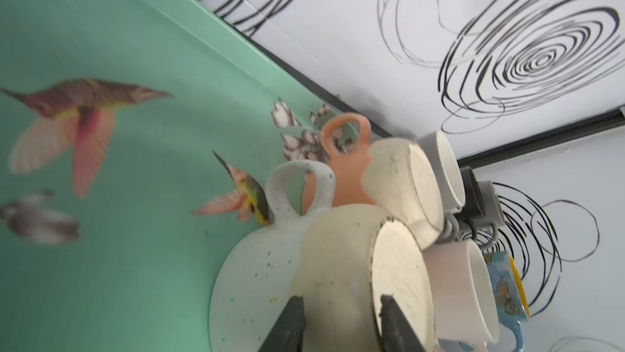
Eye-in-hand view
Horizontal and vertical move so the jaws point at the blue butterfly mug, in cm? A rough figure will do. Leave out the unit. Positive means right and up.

+22, -22

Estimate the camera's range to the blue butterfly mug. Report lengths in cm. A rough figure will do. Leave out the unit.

33

